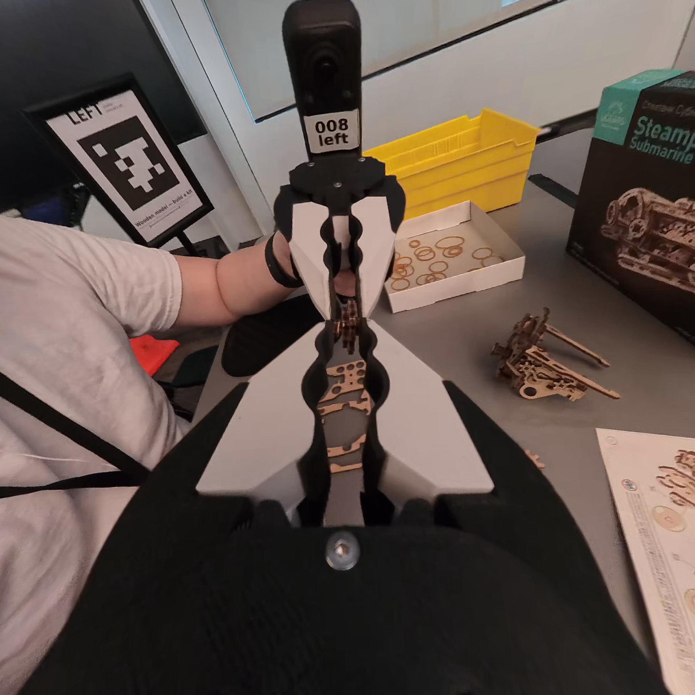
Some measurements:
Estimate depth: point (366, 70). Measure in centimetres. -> Approx. 218.7 centimetres.
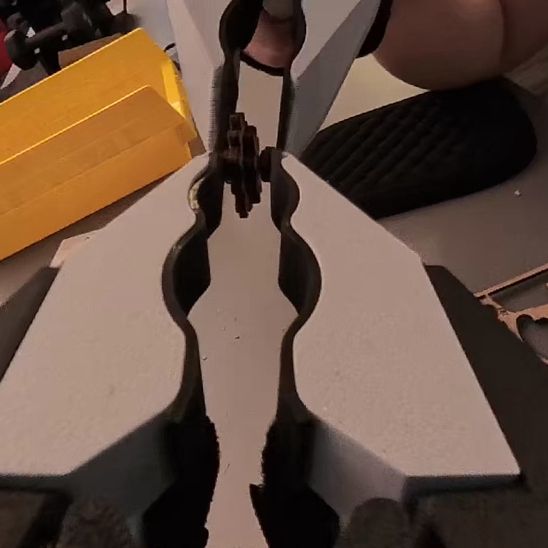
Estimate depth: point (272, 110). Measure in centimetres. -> Approx. 60.4 centimetres.
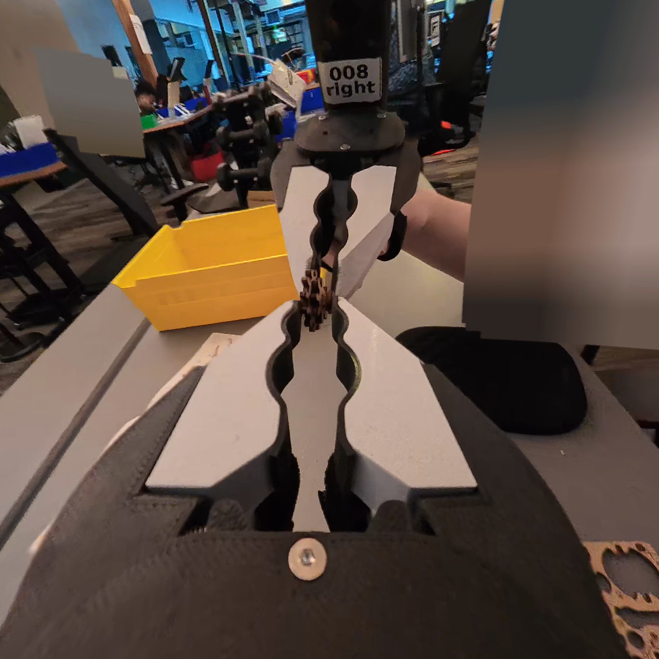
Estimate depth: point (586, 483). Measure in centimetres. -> Approx. 26.3 centimetres.
